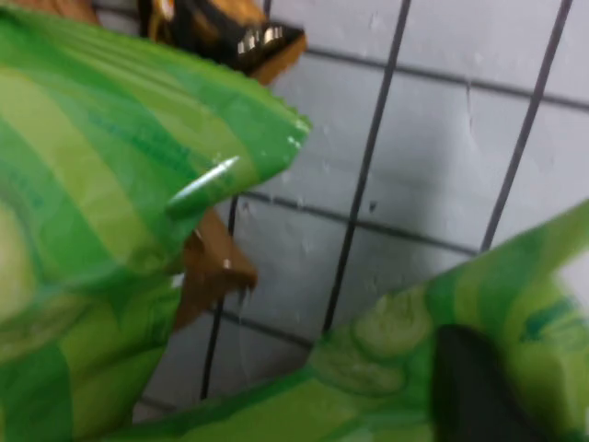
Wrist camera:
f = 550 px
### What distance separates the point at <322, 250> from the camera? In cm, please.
Somewhere near 17.9 centimetres.

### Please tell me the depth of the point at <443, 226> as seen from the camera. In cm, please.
16.5 centimetres or so.

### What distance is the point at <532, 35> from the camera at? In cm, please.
About 14.4 centimetres.

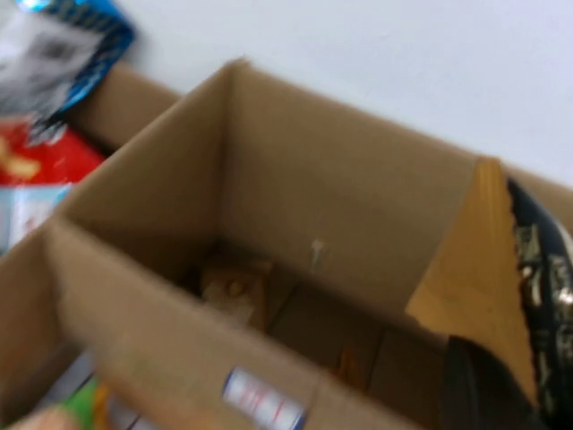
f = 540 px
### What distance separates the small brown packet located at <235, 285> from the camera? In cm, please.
Somewhere near 43.9 centimetres.

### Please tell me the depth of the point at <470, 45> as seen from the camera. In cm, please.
29.6 centimetres or so.

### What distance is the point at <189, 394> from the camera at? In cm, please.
About 27.5 centimetres.

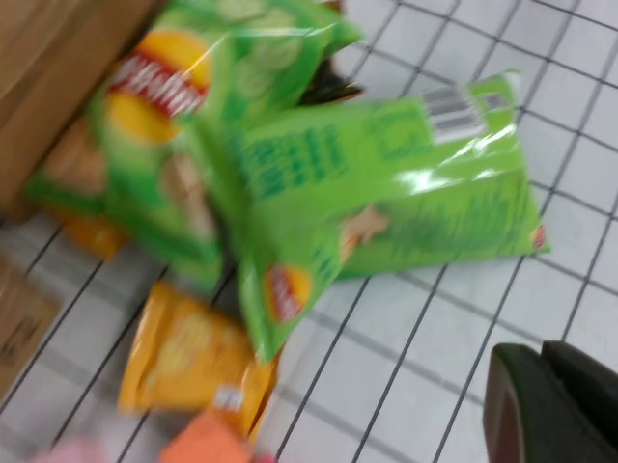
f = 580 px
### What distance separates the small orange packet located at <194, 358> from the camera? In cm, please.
Somewhere near 33.1 centimetres.

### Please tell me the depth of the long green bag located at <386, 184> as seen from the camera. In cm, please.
30.1 centimetres or so.

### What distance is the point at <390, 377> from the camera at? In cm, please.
About 34.2 centimetres.

